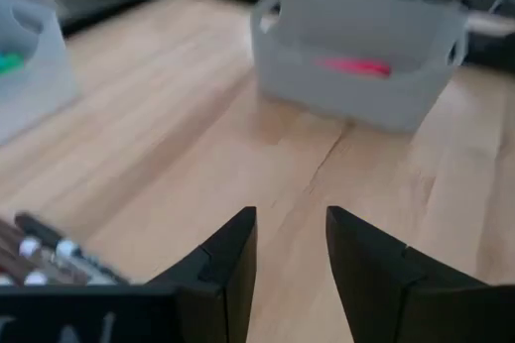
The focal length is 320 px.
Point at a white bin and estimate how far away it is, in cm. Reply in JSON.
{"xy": [399, 29], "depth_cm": 36.4}
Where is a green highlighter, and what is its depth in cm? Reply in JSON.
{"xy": [5, 61], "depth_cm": 35.0}
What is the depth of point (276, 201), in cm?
26.0
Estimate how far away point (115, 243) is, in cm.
23.0
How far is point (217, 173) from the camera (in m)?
0.278
